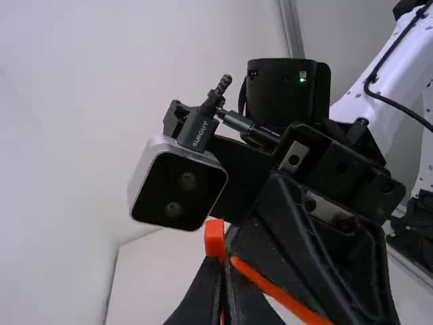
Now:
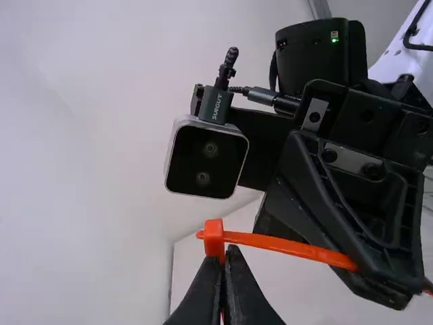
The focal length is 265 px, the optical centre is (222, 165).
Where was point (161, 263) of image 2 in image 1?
[103, 266]
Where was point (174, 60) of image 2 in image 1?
[145, 57]
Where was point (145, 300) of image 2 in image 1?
[80, 307]
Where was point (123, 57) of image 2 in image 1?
[89, 43]
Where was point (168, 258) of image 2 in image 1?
[111, 261]
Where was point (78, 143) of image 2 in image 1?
[23, 128]
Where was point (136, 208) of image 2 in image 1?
[82, 206]
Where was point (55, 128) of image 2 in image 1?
out of view
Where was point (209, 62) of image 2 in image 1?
[181, 65]
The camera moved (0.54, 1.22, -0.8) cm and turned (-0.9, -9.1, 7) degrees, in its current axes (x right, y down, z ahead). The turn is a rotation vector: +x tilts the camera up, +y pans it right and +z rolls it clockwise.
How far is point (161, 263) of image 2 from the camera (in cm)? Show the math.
In image 1: (103, 266)
Lens distortion: small
With the camera's turn undone = (103, 266) rotated by (0.9, 9.1, -7) degrees = (163, 267)
Disparity in y = 267 - 263 = 4 px, too small to triangulate
Depth by eye ~ 85.5 cm
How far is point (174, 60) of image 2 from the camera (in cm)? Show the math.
In image 1: (145, 57)
Lens distortion: small
With the camera's turn undone = (145, 57) rotated by (0.9, 9.1, -7) degrees = (176, 64)
Disparity in y = 64 - 60 = 4 px, too small to triangulate
Depth by eye ~ 80.6 cm
